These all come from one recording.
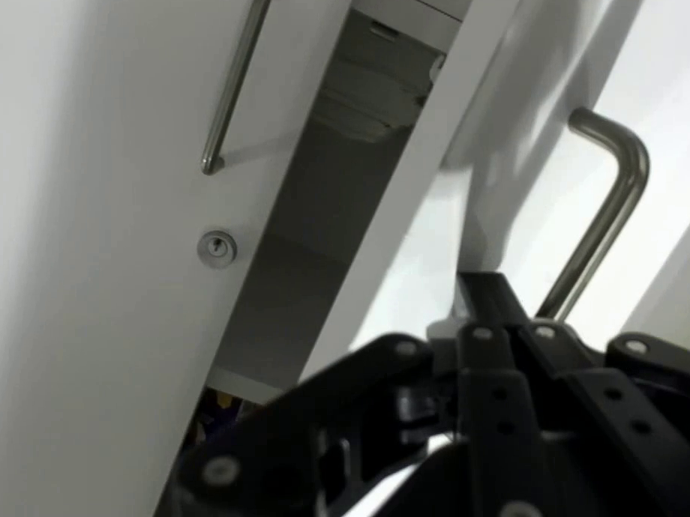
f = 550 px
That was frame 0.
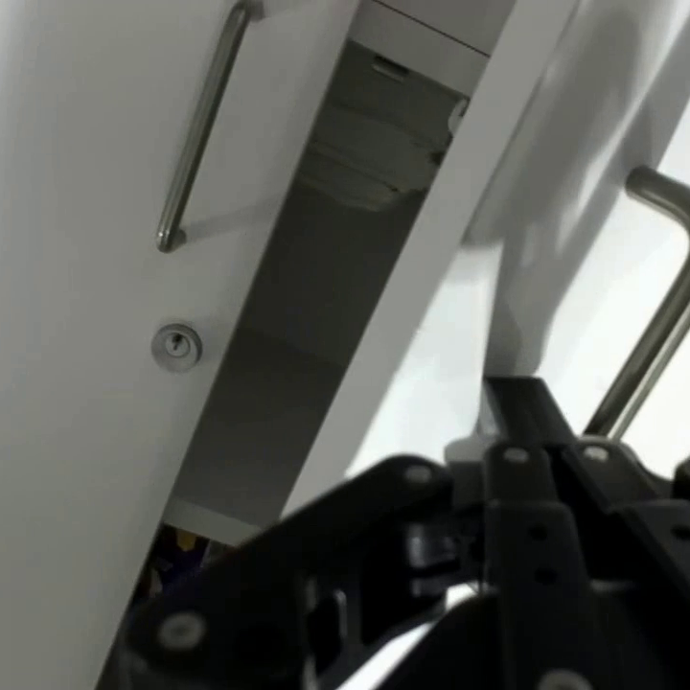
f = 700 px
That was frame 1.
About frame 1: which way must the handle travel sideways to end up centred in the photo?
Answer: left
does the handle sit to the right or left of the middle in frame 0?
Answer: right
